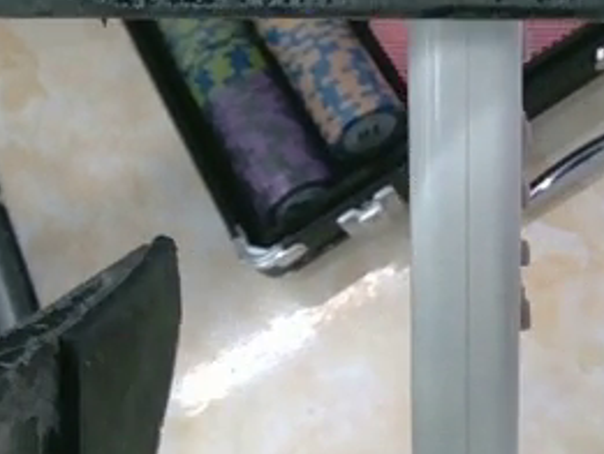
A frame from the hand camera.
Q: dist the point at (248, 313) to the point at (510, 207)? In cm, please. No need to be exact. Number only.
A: 35
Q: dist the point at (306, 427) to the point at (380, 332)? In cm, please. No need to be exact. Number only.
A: 5
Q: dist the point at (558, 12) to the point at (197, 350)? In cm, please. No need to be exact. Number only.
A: 38
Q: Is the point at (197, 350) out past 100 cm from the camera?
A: No.
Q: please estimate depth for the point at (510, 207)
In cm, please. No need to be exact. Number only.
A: 14
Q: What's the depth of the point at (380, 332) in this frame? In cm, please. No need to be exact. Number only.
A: 46
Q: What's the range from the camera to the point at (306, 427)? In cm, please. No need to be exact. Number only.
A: 46
